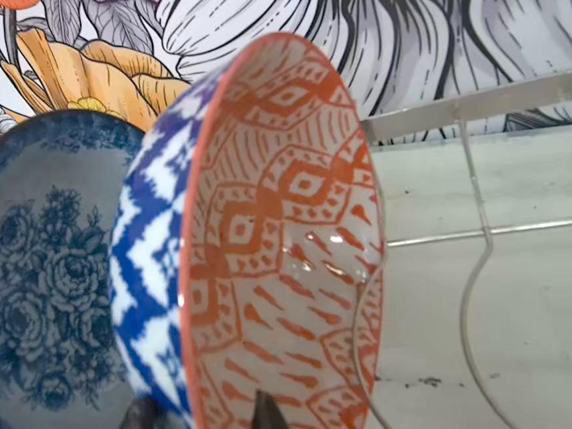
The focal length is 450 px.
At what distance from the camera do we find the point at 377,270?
16.4cm

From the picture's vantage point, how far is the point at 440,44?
247 millimetres

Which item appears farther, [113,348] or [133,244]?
[113,348]

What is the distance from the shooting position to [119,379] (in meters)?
0.18

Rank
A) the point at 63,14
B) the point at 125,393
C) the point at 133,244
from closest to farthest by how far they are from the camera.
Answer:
the point at 133,244 → the point at 125,393 → the point at 63,14

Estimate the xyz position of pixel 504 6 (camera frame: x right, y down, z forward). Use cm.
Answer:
(10.1, -9.3, 22.6)

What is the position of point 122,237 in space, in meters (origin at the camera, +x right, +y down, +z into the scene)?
(-0.034, 0.005, 0.088)

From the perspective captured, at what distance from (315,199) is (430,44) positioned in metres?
0.14

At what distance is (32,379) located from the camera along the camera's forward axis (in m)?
0.15

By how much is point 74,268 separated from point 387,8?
19.6 centimetres

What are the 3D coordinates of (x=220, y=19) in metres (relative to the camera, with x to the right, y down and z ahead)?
(-0.041, -0.111, 0.259)

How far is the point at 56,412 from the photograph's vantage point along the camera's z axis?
15.0cm

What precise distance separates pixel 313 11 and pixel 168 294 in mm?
207

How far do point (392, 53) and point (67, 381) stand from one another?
222 mm

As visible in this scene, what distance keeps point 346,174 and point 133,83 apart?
220 millimetres

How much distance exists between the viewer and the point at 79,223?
7.21 inches

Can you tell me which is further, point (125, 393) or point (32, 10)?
point (32, 10)

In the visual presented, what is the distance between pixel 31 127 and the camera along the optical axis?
133 mm

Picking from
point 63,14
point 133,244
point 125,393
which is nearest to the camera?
point 133,244

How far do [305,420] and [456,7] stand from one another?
194 mm

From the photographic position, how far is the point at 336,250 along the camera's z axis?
16.2 centimetres

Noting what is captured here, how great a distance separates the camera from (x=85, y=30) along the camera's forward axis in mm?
285

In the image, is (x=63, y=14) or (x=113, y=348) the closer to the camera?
(x=113, y=348)
